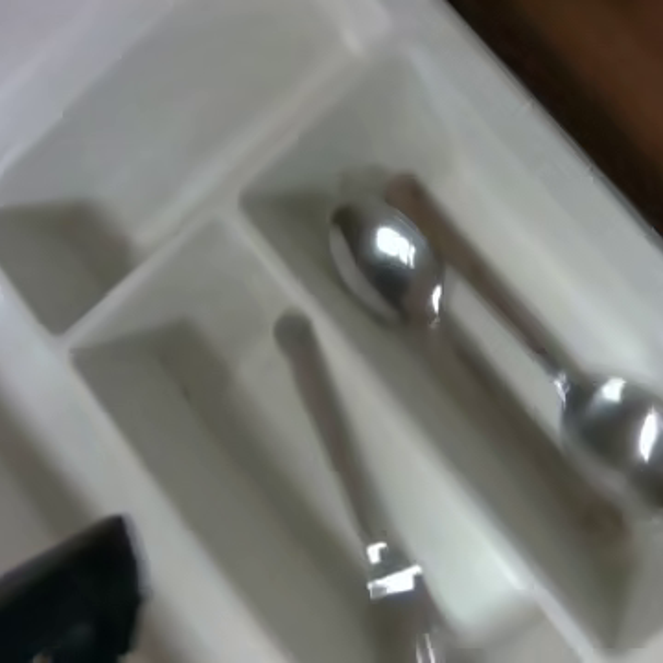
left or right from the fingertips to the fork located at [352, 481]: left
remaining gripper advance to the fork located at [352, 481]: 16.1 cm
